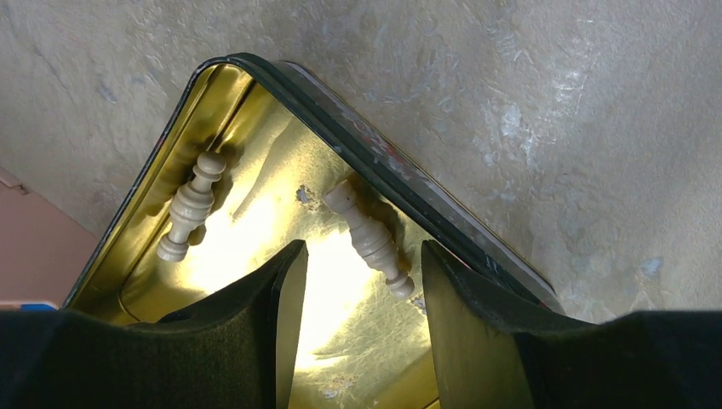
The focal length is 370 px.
Along the camera's viewing axis, point 655,32 is 13 centimetres out.
How much farther point 272,198 is than point 365,62 from the camera: 2 centimetres.
When point 88,118 and point 467,392 are compared by distance to the camera, the closer is point 467,392.
The distance between the camera and point 608,54 comes out to 14 centimetres.
